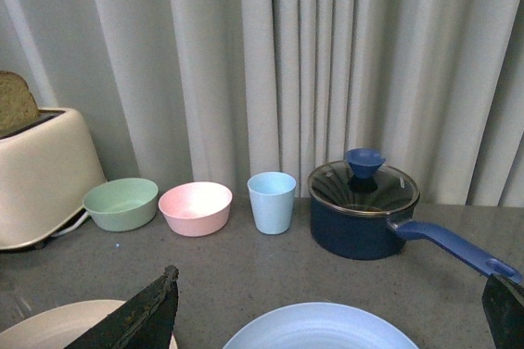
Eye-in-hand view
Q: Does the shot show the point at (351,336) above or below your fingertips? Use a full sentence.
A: The point at (351,336) appears below the fingertips in the shot.
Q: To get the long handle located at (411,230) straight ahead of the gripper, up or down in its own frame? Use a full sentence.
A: For pointing at the long handle located at (411,230), the required vertical shift in gripper coordinates is down.
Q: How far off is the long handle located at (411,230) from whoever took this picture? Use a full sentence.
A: The picture puts the long handle located at (411,230) at a depth of 46.9 centimetres.
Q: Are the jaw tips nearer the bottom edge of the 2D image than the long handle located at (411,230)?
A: Yes.
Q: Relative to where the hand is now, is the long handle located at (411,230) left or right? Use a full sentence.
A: Compared with the jaws, the long handle located at (411,230) is off to the right.
